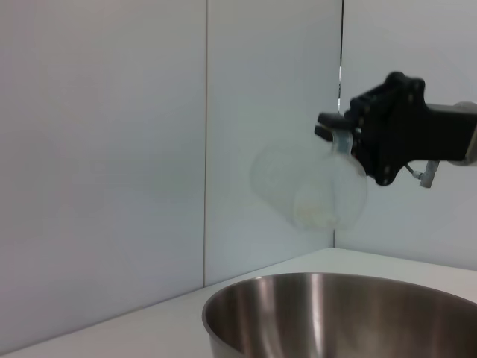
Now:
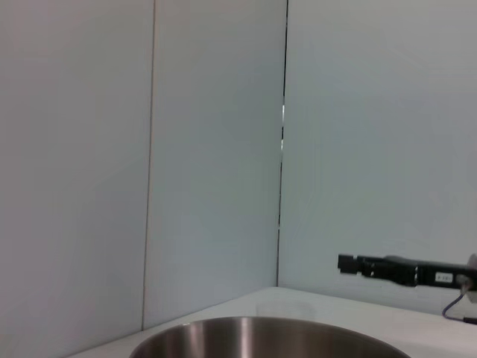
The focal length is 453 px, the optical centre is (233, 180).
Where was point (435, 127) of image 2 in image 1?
out of view
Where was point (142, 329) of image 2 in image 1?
[204, 286]
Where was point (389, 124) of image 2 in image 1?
[459, 74]
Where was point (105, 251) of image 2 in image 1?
[168, 210]
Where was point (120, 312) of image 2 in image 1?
[183, 269]
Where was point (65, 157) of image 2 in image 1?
[127, 116]
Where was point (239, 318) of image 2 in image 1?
[309, 274]
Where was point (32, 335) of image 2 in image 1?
[103, 289]
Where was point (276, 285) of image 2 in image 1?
[334, 246]
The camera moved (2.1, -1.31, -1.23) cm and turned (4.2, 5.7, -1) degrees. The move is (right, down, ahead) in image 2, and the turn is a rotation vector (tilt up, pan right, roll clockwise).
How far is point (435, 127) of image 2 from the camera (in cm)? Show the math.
In image 1: out of view, so can't triangulate
Depth ~ 81.5 cm
